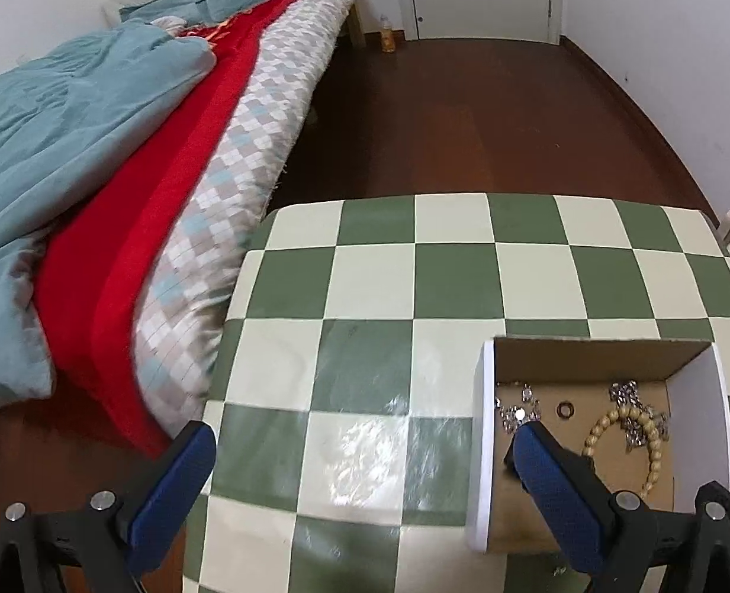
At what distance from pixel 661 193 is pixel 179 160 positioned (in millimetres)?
1323

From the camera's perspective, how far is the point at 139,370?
0.294 meters

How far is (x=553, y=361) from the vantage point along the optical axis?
8.20 inches

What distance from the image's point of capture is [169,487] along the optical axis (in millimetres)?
72

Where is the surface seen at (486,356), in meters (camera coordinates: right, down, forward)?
(0.067, 0.033, 0.190)

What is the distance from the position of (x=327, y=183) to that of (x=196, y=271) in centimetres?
78.5

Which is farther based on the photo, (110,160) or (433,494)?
(110,160)

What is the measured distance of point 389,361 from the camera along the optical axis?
0.896 feet

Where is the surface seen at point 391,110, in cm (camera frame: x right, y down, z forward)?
(10.2, -71.5, 126.3)

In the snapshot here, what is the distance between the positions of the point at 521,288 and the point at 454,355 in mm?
85

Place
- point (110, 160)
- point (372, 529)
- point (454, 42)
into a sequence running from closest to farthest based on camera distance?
point (372, 529) < point (110, 160) < point (454, 42)

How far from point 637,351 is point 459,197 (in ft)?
0.754

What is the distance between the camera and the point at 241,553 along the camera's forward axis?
0.207m

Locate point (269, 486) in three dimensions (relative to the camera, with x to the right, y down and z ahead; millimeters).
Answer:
(-71, 138, 234)

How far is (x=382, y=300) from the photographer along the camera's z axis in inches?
11.92

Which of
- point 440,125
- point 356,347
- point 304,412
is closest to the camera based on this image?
point 304,412

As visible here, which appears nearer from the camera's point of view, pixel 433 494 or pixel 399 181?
pixel 433 494

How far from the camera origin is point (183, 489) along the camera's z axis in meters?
0.079

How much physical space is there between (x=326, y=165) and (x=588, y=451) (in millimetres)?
1098

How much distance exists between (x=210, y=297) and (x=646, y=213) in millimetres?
486

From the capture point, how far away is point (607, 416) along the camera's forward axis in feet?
0.686

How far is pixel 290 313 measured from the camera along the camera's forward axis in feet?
1.021

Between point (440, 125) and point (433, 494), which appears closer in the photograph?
point (433, 494)
